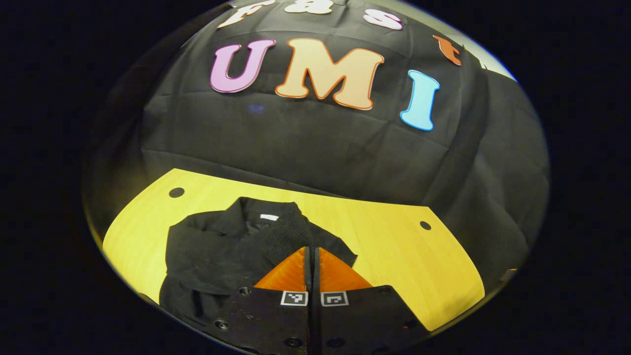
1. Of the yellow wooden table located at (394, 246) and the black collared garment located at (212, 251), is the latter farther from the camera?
No
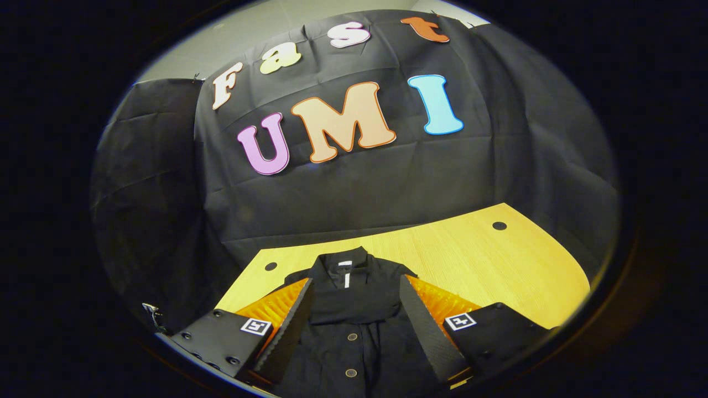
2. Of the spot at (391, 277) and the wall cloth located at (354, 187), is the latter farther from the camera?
Yes
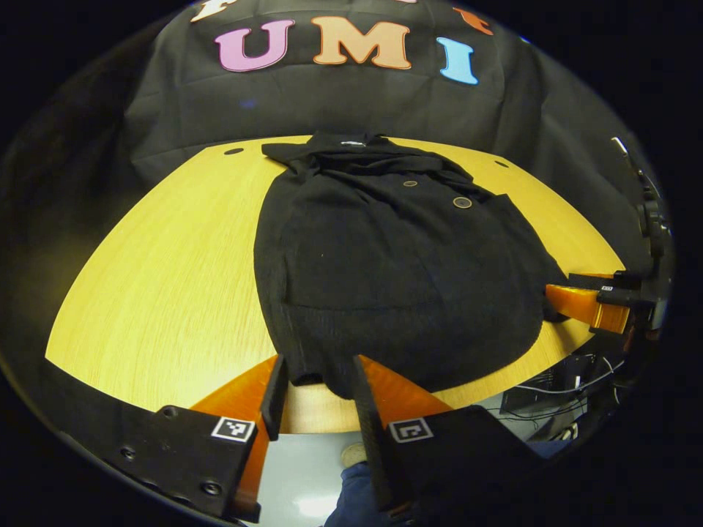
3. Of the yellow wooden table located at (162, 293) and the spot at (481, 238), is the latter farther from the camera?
Yes
